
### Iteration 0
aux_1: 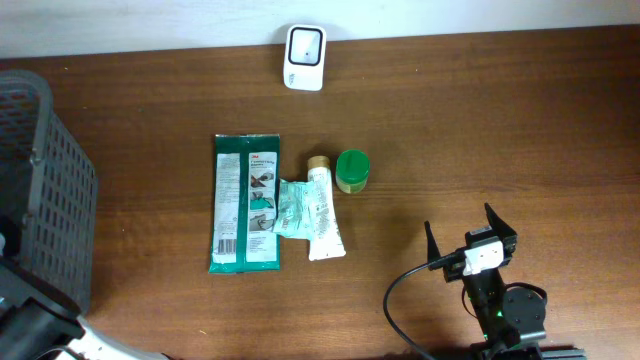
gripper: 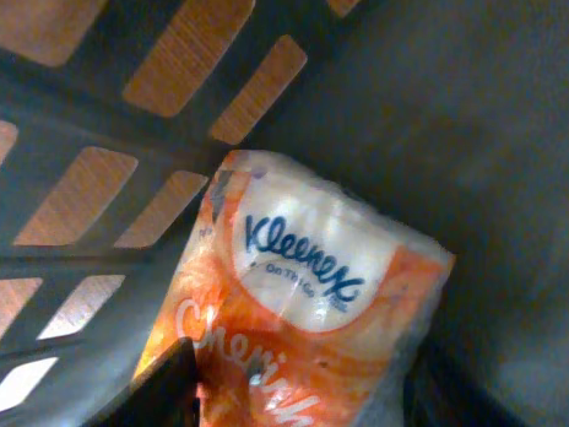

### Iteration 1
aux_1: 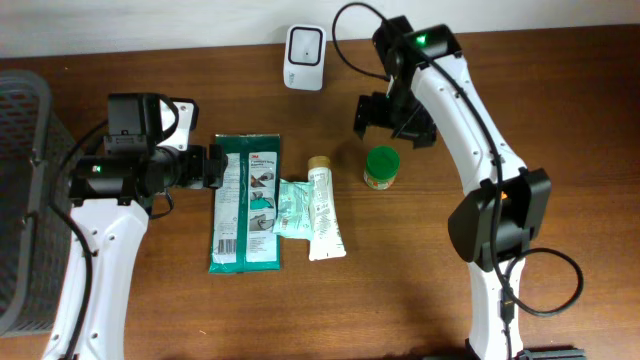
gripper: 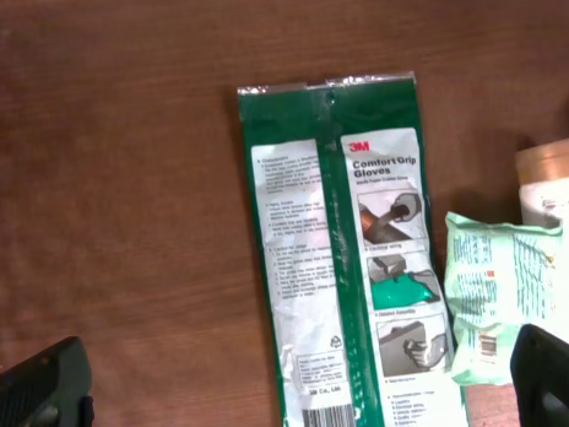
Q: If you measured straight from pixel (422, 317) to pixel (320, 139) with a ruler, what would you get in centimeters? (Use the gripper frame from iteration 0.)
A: 5.3 cm
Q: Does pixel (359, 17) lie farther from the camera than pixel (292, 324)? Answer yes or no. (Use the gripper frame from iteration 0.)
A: Yes
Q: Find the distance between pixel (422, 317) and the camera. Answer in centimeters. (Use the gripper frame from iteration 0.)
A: 8.2 cm
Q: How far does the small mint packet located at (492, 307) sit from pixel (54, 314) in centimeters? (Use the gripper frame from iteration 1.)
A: 32.2 cm
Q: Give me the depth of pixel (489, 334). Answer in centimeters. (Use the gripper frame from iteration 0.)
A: 9.3 cm
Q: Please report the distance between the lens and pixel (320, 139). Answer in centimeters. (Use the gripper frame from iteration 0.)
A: 10.8 cm
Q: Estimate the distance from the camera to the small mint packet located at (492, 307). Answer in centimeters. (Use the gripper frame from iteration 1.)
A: 27.7 cm
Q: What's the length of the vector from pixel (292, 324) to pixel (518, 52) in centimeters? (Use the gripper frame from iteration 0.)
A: 8.0 cm
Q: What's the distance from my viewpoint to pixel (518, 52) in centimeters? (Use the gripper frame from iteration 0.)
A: 9.1 cm
